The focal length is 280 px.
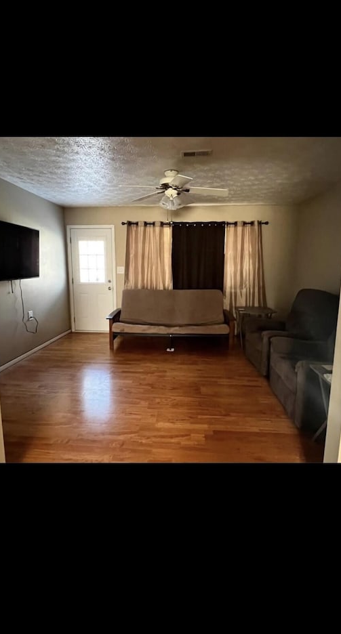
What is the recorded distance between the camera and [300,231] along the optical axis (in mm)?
4337

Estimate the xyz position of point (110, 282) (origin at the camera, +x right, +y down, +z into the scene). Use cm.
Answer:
(-105, -60, 487)

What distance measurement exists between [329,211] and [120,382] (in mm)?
3218

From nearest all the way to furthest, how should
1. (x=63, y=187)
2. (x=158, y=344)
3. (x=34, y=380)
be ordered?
(x=34, y=380) < (x=63, y=187) < (x=158, y=344)

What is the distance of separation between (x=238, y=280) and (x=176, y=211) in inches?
60.5

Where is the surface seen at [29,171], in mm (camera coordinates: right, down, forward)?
(-1481, -1534, 2938)

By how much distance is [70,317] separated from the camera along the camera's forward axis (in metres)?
4.99

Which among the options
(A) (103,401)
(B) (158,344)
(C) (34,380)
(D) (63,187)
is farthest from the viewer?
(B) (158,344)

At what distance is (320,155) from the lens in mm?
2420

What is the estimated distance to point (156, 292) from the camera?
4446 mm

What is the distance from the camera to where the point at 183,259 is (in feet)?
15.3

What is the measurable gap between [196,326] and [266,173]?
2.07 meters

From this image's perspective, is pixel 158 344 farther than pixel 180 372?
Yes

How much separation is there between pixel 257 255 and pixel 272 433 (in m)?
3.24

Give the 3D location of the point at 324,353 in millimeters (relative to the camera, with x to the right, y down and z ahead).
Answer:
(1380, 325, 2452)

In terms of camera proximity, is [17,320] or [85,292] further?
[85,292]

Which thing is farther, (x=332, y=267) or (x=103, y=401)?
(x=332, y=267)

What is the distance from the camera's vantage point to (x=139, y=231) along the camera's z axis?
15.2ft

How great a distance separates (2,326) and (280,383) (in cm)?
317

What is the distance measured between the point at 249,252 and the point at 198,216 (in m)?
1.03

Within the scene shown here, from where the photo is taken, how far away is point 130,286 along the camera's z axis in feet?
15.8

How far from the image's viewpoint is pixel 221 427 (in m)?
2.05

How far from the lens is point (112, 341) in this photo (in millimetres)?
3980
